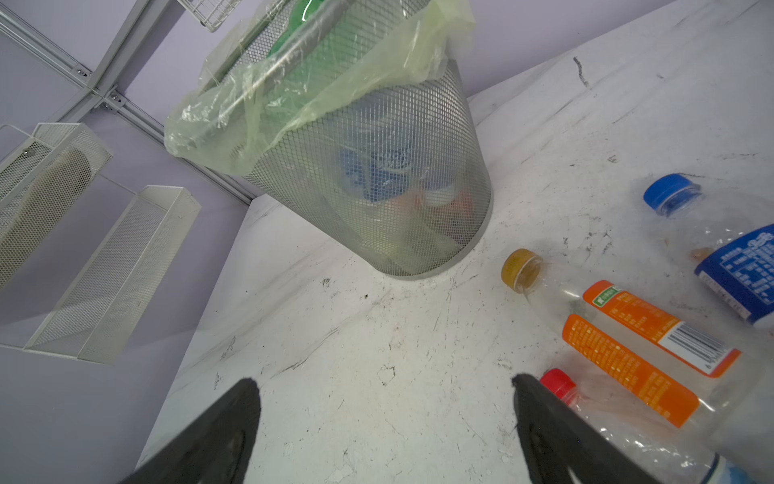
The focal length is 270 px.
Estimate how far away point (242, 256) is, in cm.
69.6
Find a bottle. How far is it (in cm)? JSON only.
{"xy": [691, 377], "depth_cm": 15.9}
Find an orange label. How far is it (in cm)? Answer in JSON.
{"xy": [667, 397], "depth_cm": 16.6}
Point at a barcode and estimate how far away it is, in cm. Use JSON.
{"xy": [700, 348], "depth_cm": 16.3}
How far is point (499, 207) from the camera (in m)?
0.355
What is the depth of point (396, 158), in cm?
21.6
